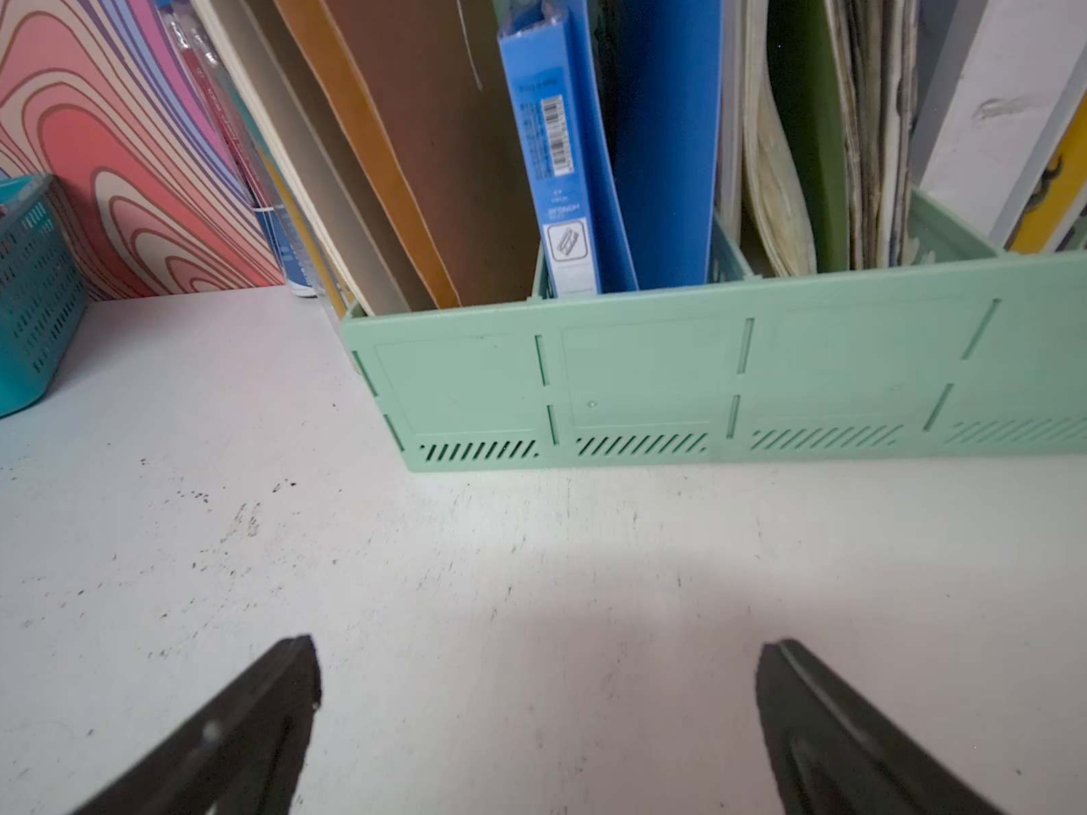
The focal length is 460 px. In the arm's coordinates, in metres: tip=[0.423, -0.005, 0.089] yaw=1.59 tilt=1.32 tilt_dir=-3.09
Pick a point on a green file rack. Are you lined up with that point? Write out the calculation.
Green file rack: pixel (834, 367)
Where the gripper would land, going straight down: (580, 774)
Gap right in the picture ≈ 0.114 m
Gap up in the picture ≈ 0.117 m
Picture right, in the arm's axes = (cos(yaw), sin(yaw)) = (cos(1.59), sin(1.59)) = (-0.019, 1.000)
Picture up, in the arm's axes = (-sin(yaw), cos(yaw)) = (-1.000, -0.019)
Move = gap right × picture right + gap up × picture up = 0.114 × (-0.019, 1.000) + 0.117 × (-1.000, -0.019) = (-0.119, 0.112) m
Goal = tip + move = (0.423, -0.005) + (-0.119, 0.112) = (0.304, 0.107) m
Distance to move = √((-0.119)² + 0.112²) = 0.163 m
Lined up (within 0.02 m)? 0.163 ≥ 0.02, so no
